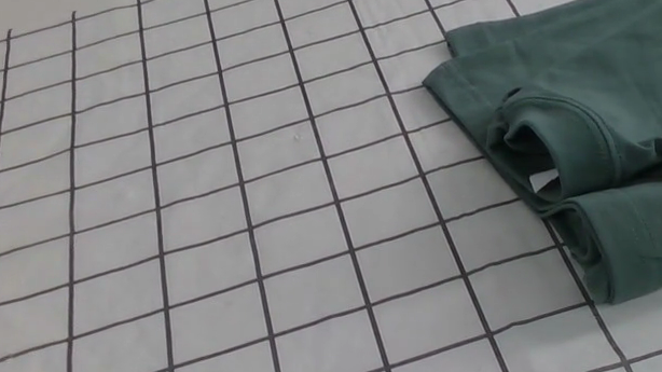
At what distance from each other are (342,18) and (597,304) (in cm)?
30.6

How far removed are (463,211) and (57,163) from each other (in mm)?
257

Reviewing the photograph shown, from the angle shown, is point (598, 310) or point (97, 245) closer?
point (598, 310)

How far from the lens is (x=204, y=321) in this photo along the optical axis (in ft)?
1.54

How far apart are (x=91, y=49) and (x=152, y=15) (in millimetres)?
50

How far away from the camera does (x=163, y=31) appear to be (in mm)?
691

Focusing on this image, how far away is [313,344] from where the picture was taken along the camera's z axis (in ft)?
1.45

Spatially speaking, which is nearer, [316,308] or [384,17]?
[316,308]

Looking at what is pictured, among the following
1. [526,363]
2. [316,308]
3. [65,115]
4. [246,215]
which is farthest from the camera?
[65,115]

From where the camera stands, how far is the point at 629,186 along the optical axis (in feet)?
1.40

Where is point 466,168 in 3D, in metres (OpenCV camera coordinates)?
(0.071, -0.009, 0.508)

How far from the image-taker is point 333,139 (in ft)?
1.82

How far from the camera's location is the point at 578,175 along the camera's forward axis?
42.0 cm

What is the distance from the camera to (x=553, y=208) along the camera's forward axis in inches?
17.11

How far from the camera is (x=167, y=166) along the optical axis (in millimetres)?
573

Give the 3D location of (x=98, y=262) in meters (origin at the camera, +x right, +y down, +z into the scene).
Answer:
(-0.120, 0.040, 0.522)

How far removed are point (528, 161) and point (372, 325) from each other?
0.11 metres

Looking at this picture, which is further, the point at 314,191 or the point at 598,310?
the point at 314,191

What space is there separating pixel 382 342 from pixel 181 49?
31.0 centimetres

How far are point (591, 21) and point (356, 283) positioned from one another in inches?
9.03

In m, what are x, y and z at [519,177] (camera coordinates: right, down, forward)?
(0.091, -0.004, 0.465)

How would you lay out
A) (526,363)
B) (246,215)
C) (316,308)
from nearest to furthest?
(526,363), (316,308), (246,215)

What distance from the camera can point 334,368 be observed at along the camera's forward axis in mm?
427
